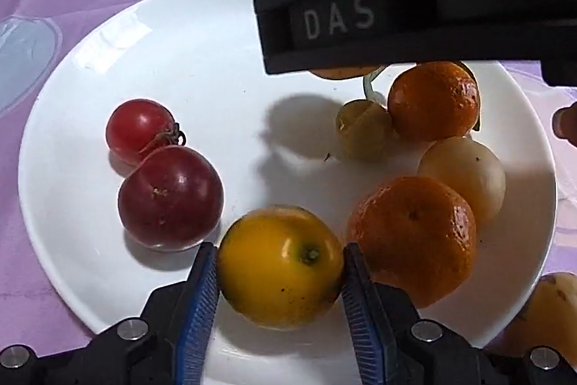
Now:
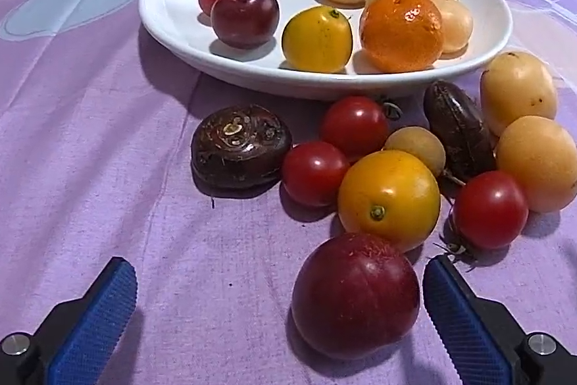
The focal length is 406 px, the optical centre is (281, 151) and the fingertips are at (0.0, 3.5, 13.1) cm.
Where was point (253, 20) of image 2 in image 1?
[183, 222]
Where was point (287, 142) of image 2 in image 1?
out of view
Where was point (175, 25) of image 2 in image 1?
[75, 191]
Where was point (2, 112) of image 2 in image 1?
out of view
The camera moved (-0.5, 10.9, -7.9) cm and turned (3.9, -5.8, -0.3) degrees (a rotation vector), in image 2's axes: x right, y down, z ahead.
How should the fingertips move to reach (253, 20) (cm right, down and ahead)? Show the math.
Same point in image 1: (183, 222)
Lens distortion: small
Without the rotation = (183, 222) rotated by (-3.9, 5.8, 0.3) degrees = (224, 249)
Disparity in y = 249 - 20 = 229 px
Pixels from centre = 249 - 151 = 98 px
Depth = (focal length * move down - pixels from centre * move ahead) / disparity = (406 * 10.9 - 98 * (-7.9)) / 229 = (4425.4 - (-774.2)) / 229 = 5199.6 / 229 = 22.7 cm
Right of the camera ≈ -1.6 cm
Down from the camera ≈ -7.6 cm
Offset = (right, down, depth) - fingertips = (-1.6, -7.6, 22.7) - (0.0, 3.5, 13.1) = (-1.6, -11.1, 9.6) cm
Between the fingers? no
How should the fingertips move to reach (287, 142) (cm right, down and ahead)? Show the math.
Same point in image 1: out of view, so can't triangulate
Depth by eye ≈ 17.4 cm
Right of the camera = (x - centre x) * depth / focal length = (287 - 281) * 17.4 / 406 = 0.3 cm
Down from the camera = (y - centre y) * depth / focal length = (142 - 151) * 17.4 / 406 = -0.4 cm
Offset = (right, down, depth) - fingertips = (0.3, -0.4, 17.4) - (0.0, 3.5, 13.1) = (0.3, -3.9, 4.3) cm
Between the fingers? no
